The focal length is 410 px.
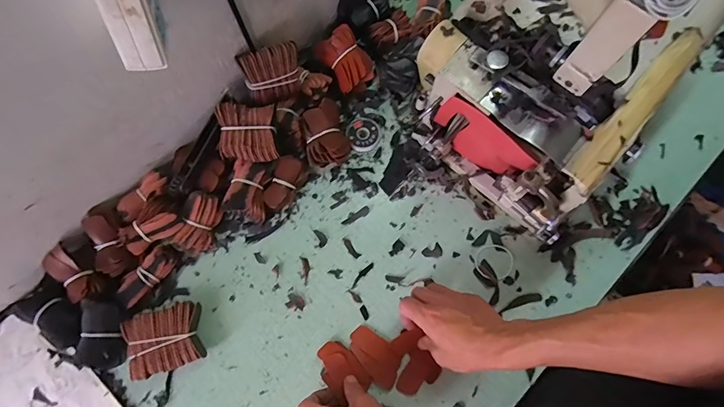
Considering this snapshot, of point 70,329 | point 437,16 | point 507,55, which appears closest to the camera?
point 507,55

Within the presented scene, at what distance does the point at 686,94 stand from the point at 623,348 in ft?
1.59

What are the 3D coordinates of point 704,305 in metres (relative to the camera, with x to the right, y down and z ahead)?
(0.251, 0.075, 0.299)

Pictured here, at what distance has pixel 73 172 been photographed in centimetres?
44.7

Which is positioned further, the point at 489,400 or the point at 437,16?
the point at 437,16

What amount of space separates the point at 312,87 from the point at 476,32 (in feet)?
0.75

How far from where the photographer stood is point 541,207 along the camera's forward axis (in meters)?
0.48

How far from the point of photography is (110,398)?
0.49 m

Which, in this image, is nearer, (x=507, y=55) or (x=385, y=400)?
(x=507, y=55)

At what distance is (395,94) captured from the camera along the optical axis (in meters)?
0.61

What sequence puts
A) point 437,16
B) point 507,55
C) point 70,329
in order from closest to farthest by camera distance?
point 507,55, point 70,329, point 437,16

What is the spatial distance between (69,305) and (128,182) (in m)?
0.16

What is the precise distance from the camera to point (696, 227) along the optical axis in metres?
1.12

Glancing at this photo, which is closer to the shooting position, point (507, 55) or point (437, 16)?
point (507, 55)

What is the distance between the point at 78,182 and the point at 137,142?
78 millimetres

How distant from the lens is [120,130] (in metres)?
0.46

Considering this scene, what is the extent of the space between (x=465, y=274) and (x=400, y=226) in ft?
0.36

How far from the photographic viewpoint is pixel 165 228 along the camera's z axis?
1.695ft

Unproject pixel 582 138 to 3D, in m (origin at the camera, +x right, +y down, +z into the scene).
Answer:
(0.241, -0.071, 0.445)

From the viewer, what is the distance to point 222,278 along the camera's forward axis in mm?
542

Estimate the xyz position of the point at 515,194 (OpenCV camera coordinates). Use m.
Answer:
(0.187, -0.011, 0.495)

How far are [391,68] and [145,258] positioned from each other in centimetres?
41.8

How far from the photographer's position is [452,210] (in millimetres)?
570
